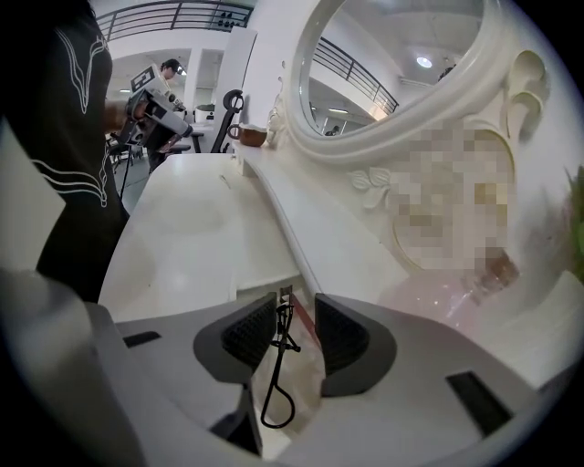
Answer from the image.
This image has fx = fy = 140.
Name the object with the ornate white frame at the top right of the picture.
It is a mirror.
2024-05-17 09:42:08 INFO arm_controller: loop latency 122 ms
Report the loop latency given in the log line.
122 ms
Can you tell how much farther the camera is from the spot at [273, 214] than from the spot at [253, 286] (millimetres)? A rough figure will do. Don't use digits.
two hundred six millimetres
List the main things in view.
Gripper jaws, black wire-like item, white table, mirror, cup, people, railing
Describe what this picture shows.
A gripper holds a thin black wire-like item over a white vanity table with an ornate mirror, while people are partly visible in the room behind.
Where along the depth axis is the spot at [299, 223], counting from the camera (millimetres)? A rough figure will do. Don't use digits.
one hundred seventy-nine millimetres
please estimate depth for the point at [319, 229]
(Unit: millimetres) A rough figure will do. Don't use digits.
one hundred eighty-four millimetres
